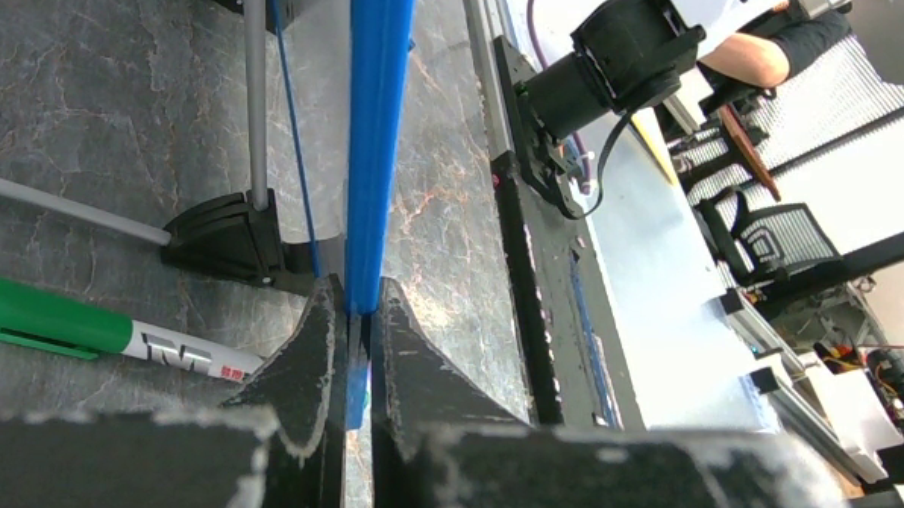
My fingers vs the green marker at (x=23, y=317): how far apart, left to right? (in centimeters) left 8.7 cm
